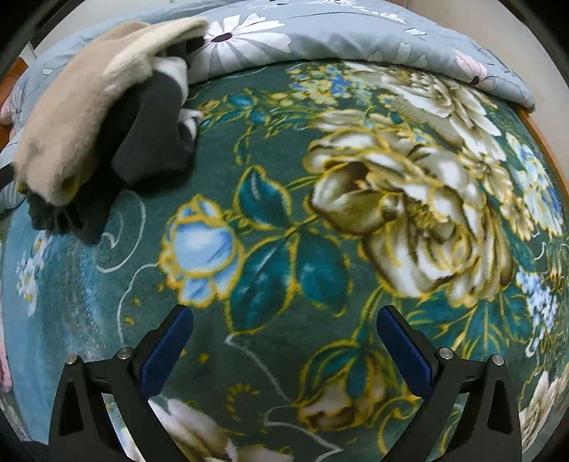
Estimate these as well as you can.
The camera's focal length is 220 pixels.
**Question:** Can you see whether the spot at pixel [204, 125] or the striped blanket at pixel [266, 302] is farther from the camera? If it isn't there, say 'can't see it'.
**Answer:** can't see it

**Question:** How far is the spot at pixel [278, 298] from where the picture was taken? (Unit: mm)
**Answer:** Its depth is about 140 mm.

**Question:** Camera-to-spot at pixel [212, 369] range? (Unit: mm)
**Answer:** 127 mm or so.

